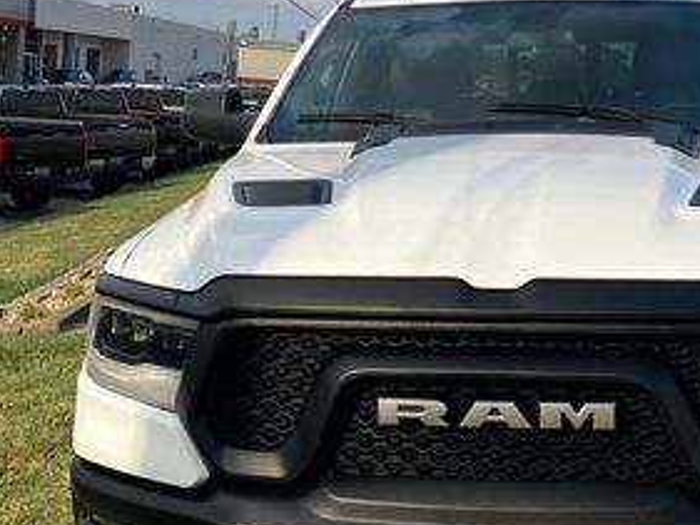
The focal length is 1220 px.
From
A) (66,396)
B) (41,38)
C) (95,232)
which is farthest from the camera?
(41,38)

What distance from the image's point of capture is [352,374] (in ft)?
7.87

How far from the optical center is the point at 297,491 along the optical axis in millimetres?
2459

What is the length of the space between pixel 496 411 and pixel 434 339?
183 mm

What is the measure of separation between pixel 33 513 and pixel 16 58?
203 ft

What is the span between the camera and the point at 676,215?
2538 mm

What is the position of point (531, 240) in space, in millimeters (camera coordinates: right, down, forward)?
(367, -45, 2441)

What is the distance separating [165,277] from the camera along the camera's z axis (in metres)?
2.65

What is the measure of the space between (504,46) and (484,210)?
5.23ft

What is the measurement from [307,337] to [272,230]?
1.00ft

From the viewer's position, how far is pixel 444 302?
7.68 feet

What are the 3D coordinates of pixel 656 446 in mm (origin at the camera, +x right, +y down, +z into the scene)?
(590, 355, 2335)

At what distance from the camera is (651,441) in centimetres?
233

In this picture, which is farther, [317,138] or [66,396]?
[66,396]

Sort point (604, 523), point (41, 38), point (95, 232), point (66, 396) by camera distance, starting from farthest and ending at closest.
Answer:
point (41, 38) → point (95, 232) → point (66, 396) → point (604, 523)

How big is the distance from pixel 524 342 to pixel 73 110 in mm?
20066

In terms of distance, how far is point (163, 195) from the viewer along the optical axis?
1771 cm

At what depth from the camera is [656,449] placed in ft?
7.67

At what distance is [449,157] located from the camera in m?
3.05

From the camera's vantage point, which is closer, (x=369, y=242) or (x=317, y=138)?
(x=369, y=242)

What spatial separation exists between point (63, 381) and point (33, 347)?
978 mm

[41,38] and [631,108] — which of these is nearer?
[631,108]

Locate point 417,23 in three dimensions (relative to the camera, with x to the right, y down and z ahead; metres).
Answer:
(0.24, -0.84, 4.26)
